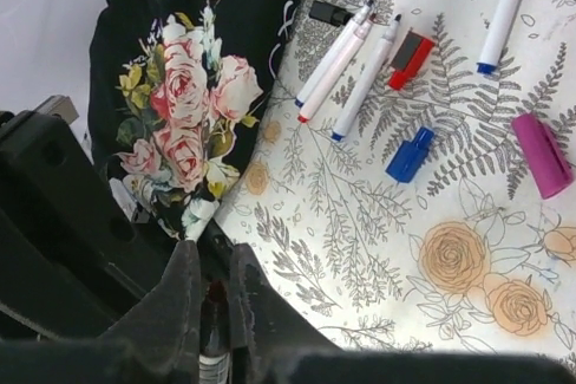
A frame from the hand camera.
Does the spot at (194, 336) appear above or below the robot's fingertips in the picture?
below
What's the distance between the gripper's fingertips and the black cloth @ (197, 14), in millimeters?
344
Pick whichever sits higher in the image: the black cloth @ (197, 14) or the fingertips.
the black cloth @ (197, 14)
